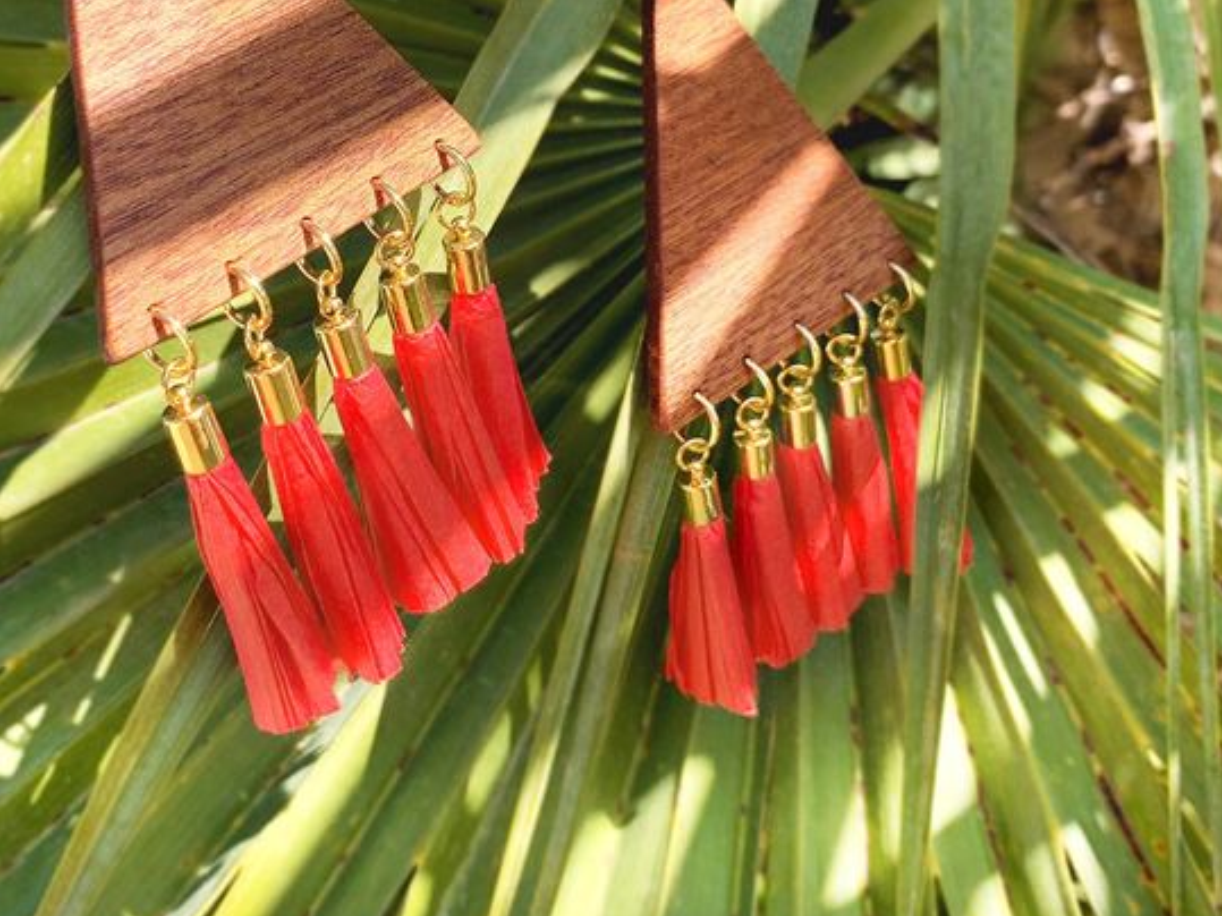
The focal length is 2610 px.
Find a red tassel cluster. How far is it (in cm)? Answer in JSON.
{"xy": [794, 518], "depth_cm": 26.0}
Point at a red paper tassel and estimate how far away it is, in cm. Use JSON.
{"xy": [261, 604], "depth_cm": 22.4}
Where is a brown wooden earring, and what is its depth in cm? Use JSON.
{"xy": [205, 153], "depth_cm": 21.8}
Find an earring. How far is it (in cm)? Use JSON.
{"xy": [749, 273], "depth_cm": 25.2}
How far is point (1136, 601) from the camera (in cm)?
26.5
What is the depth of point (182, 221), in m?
0.217
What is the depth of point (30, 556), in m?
0.256
